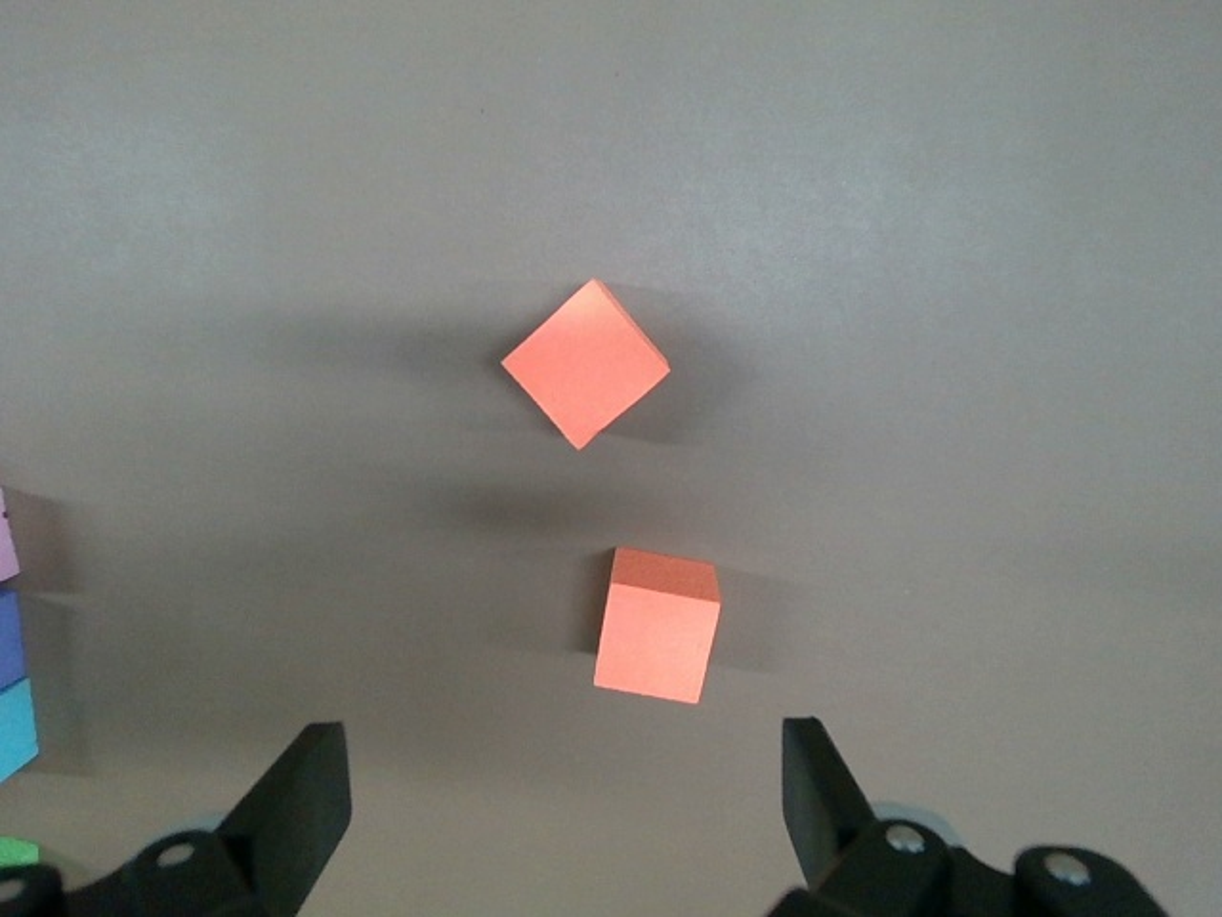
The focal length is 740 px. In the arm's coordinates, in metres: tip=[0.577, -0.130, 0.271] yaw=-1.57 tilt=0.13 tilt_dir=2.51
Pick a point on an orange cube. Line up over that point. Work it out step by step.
Orange cube: pixel (663, 600)
Spot straight below the gripper: (627, 459)
Error right in the image ≈ 0.021 m
Error up in the image ≈ -0.064 m
Image right, in the arm's axes = (cos(yaw), sin(yaw)) = (cos(-1.57), sin(-1.57)) = (0.001, -1.000)
Image up, in the arm's axes = (-sin(yaw), cos(yaw)) = (1.000, 0.001)
Move = error right × image right + error up × image up = 0.021 × (0.001, -1.000) + (-0.064) × (1.000, 0.001) = (-0.064, -0.021) m
Goal = tip + move = (0.577, -0.130) + (-0.064, -0.021) = (0.513, -0.151) m
Length of the move = √((-0.064)² + (-0.021)²) = 0.067 m
Lined up to begin with (within 0.02 m)? 0.067 ≥ 0.02, so no
